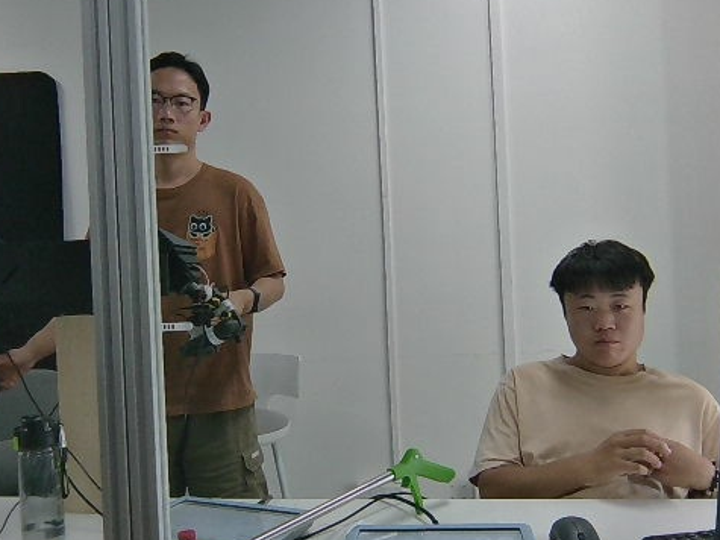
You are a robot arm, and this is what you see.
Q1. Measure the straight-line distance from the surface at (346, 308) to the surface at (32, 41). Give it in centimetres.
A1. approximately 166.1 centimetres

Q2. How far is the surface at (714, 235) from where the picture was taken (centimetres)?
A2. approximately 252.0 centimetres

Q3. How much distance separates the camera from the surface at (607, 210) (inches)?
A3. approximately 100.5 inches

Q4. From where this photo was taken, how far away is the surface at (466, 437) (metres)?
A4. approximately 2.624 metres

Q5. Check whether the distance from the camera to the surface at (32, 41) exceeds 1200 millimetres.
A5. yes

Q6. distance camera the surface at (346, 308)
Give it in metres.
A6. approximately 2.657 metres

